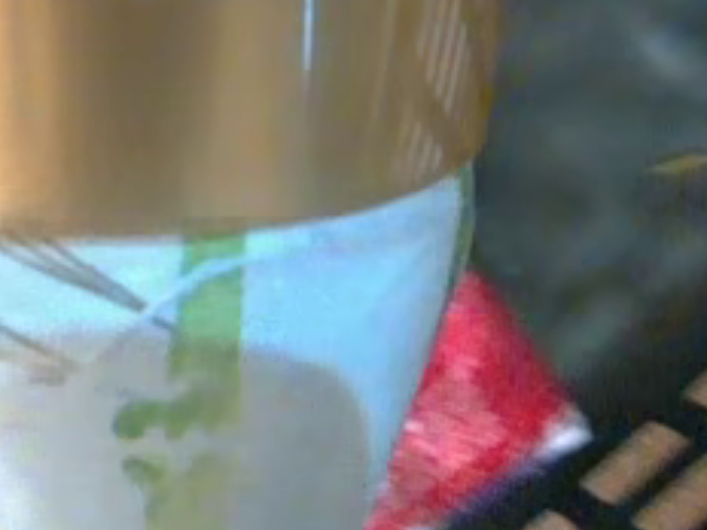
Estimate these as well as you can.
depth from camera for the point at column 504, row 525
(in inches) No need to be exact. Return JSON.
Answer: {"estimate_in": 11}
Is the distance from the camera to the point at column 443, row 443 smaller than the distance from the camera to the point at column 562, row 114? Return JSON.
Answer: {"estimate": true}
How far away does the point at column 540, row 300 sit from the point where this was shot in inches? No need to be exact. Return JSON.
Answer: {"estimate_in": 12}
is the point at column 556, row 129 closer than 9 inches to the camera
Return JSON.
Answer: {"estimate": false}
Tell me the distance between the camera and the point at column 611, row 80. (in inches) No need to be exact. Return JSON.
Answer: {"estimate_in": 11}
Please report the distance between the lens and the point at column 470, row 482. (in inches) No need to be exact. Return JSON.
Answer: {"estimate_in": 9}
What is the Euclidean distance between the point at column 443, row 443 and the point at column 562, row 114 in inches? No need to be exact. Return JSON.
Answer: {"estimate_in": 4}
